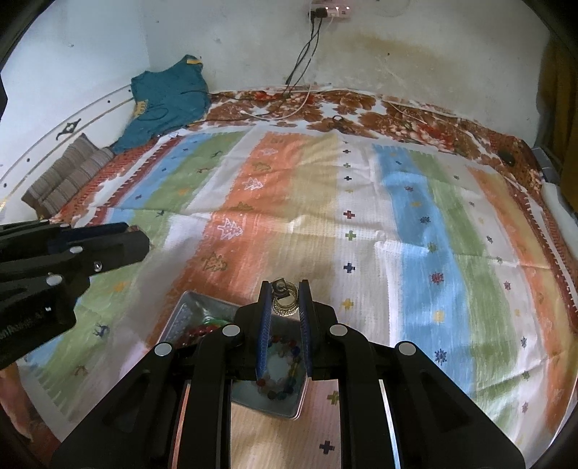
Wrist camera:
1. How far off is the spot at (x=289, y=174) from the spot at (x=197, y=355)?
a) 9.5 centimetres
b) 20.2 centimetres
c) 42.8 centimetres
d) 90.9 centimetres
c
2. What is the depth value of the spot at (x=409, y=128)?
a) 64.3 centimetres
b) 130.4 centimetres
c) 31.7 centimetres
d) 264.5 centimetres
a
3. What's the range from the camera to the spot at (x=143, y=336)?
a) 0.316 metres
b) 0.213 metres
b
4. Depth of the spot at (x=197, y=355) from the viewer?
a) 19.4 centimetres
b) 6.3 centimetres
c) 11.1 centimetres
b
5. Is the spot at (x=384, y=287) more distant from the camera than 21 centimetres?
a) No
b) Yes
b
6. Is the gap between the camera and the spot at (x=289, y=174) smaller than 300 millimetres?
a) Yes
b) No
b
